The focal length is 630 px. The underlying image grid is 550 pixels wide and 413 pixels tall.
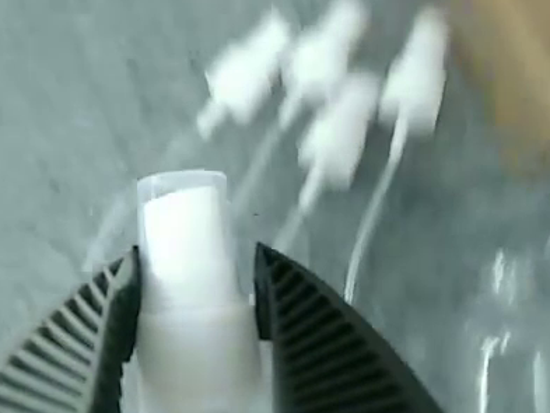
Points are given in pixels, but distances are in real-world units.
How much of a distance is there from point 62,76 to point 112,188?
0.179 ft

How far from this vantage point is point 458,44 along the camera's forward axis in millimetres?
248

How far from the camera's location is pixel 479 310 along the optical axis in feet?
0.76

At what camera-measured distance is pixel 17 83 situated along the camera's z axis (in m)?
0.26

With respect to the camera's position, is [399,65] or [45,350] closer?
[45,350]

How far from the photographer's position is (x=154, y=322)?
0.411 ft

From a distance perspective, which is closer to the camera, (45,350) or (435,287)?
(45,350)

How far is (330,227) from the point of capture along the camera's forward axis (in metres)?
0.24

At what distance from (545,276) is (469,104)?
6.8 centimetres

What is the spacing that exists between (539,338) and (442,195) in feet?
0.19

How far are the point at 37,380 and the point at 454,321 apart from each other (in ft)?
0.56

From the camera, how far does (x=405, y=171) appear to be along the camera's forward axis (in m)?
0.24

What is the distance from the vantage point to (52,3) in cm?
26.5

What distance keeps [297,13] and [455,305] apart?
0.13m

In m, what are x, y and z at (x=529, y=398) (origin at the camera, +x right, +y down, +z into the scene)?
(0.086, 0.065, 0.224)

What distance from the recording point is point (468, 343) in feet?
0.75

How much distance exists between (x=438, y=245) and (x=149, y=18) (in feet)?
0.48

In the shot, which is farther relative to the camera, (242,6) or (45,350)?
(242,6)

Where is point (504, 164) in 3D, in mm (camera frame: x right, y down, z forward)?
(83, -15, 238)

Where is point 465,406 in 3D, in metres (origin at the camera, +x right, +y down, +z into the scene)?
(0.065, 0.069, 0.226)

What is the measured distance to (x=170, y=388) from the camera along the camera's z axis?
0.405 ft
